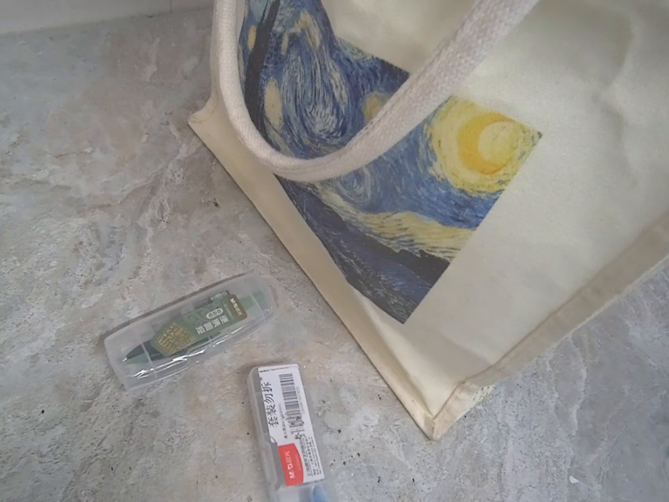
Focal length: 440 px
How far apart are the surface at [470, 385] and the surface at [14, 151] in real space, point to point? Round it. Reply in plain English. The vector from the surface at [470, 385] to the surface at [14, 151] has a length of 41 centimeters.
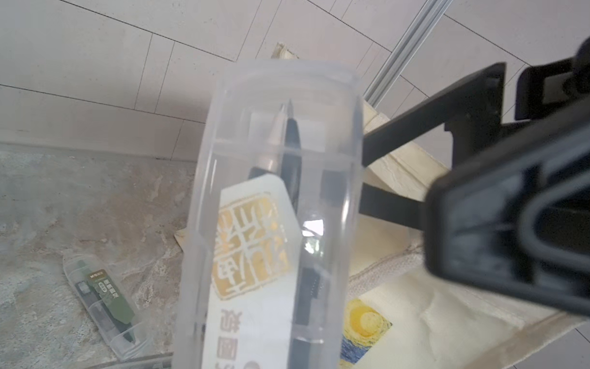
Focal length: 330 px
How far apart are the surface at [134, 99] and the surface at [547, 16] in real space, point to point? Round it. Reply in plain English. The vector from the surface at [134, 99] to the surface at [547, 16] has a length of 76 centimeters.
